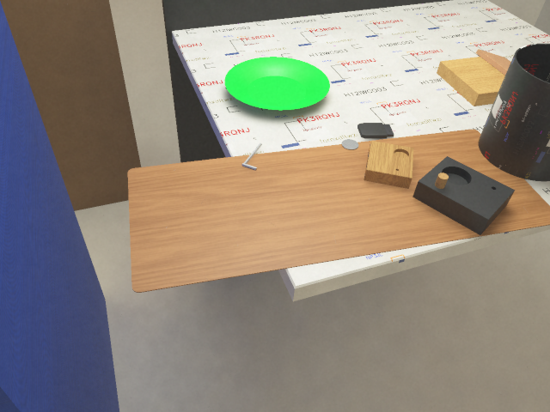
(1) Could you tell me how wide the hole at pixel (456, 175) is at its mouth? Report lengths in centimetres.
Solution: 4 cm
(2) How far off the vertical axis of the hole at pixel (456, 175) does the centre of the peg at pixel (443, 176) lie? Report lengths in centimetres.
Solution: 4 cm
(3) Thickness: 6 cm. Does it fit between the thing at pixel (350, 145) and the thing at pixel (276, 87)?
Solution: yes
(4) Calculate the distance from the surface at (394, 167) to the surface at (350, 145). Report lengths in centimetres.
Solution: 9 cm
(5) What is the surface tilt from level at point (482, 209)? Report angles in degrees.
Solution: 0°
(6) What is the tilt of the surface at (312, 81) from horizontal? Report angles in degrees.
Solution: 26°
